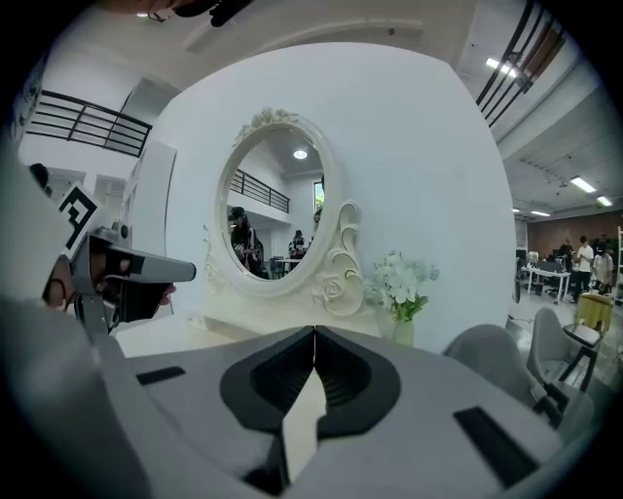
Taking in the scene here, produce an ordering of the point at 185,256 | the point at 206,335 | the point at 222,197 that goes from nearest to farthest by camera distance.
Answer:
the point at 206,335 < the point at 222,197 < the point at 185,256

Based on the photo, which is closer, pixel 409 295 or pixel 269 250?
pixel 409 295

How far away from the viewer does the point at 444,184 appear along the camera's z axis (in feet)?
1.055

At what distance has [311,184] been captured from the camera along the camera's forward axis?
0.424m

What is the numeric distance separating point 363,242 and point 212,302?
660 millimetres

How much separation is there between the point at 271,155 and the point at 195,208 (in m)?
0.447

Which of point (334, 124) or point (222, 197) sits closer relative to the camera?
point (334, 124)

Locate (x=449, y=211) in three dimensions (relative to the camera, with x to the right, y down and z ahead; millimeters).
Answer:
(385, -115, 323)

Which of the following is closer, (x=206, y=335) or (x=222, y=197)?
(x=206, y=335)

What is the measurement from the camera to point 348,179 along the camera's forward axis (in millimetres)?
380

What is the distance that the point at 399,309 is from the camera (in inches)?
10.73

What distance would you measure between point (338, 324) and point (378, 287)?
6.76 inches

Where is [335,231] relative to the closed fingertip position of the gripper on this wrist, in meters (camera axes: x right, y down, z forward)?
(0.062, -0.105, 0.269)

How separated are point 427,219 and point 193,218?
924 mm

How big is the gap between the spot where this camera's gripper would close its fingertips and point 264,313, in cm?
42.4

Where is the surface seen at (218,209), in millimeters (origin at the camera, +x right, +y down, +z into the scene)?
(-386, -172, 522)

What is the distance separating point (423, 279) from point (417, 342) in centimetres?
26.5

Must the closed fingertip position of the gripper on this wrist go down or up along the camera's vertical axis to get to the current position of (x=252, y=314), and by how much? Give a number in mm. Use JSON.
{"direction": "down", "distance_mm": 171}

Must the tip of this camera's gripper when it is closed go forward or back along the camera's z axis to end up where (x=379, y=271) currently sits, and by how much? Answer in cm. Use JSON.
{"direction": "forward", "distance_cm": 19.0}

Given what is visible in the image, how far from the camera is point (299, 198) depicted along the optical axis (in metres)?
0.444

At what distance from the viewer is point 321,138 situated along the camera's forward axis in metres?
0.362

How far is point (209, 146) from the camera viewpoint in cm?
53.8

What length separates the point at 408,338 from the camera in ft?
0.952

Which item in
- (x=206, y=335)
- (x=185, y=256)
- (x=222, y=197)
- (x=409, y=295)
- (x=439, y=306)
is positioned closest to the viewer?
(x=409, y=295)

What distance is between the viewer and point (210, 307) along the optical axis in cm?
56.5

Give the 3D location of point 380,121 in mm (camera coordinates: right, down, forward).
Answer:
(208, -410, 350)

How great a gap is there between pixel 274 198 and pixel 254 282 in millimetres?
292
